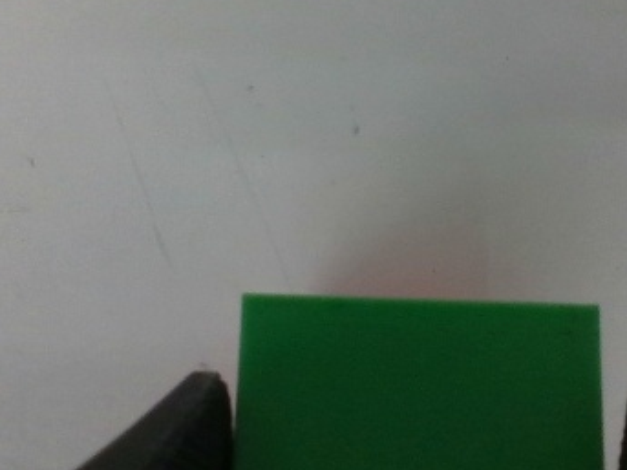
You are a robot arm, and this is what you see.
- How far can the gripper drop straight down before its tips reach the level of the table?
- 8.7 centimeters
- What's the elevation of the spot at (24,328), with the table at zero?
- 0.0 centimeters
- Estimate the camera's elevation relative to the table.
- 20.9 centimeters
